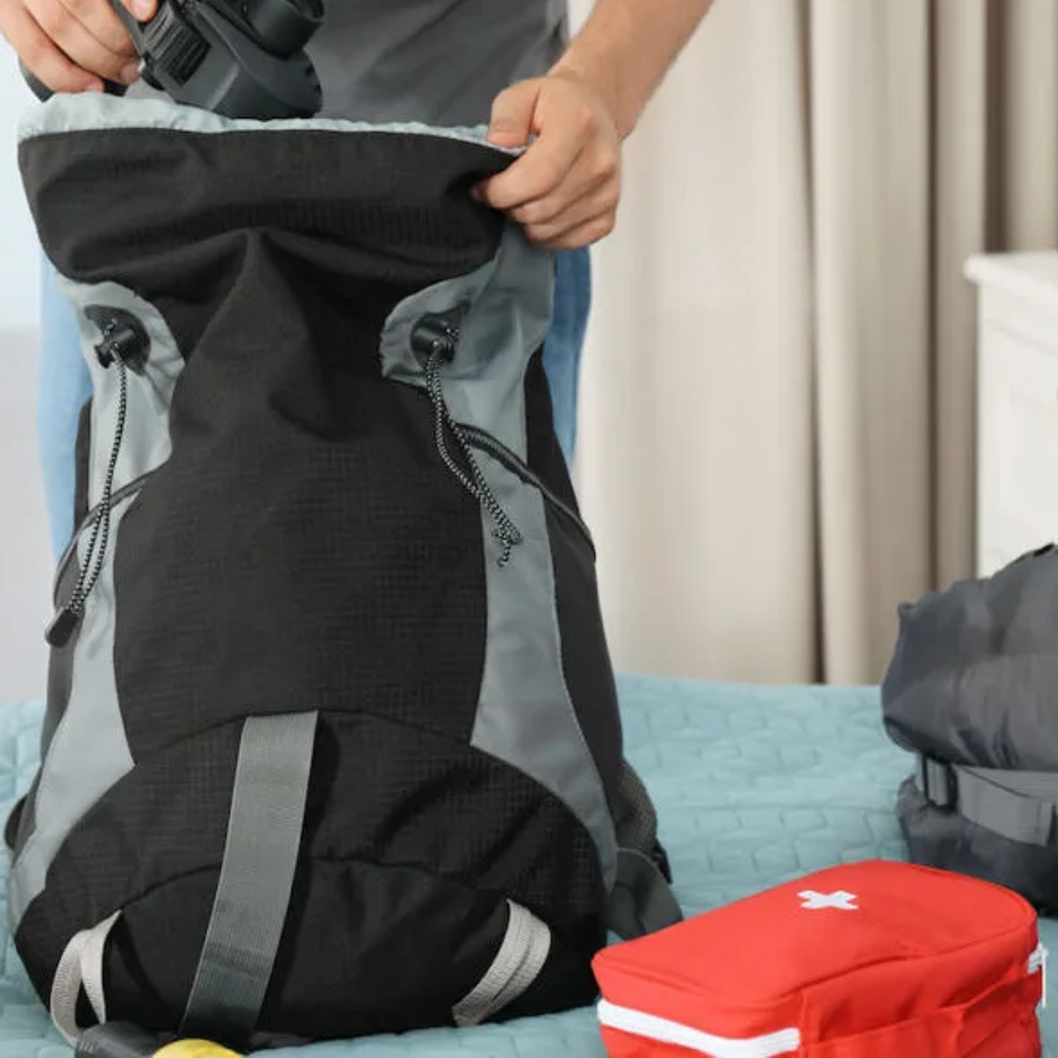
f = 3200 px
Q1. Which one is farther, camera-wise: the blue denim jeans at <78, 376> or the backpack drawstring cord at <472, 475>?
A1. The blue denim jeans.

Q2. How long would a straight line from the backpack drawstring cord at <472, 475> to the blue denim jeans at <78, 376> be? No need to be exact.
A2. 49 centimetres.

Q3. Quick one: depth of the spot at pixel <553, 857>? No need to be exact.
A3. 178 centimetres.

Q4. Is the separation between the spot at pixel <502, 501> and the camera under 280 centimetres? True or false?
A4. True.

